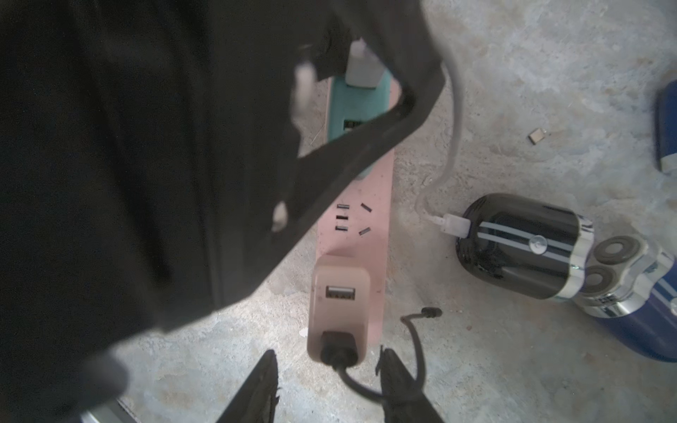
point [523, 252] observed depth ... 14.2 cm
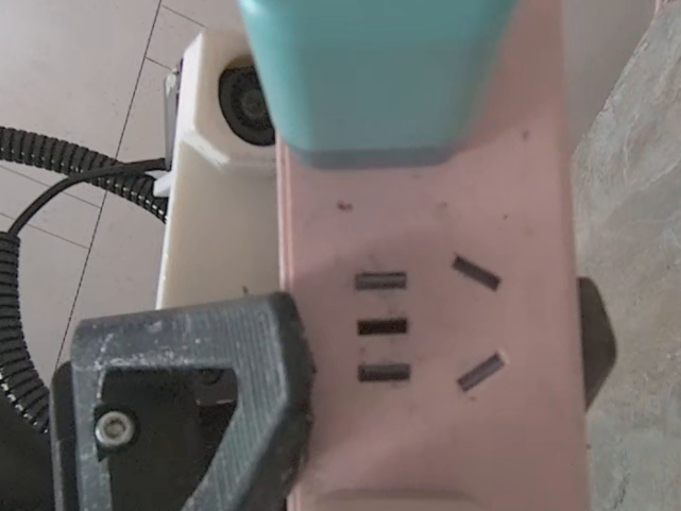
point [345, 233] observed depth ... 10.6 cm
